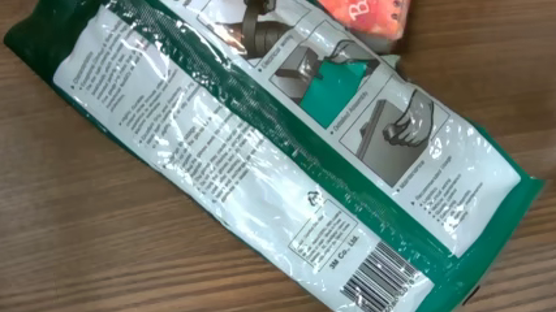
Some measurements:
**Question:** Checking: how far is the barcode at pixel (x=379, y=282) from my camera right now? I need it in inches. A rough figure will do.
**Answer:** 9 in

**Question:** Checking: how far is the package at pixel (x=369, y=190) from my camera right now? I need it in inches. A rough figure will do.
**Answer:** 9 in

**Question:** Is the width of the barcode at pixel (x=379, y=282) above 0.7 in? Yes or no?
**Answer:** Yes

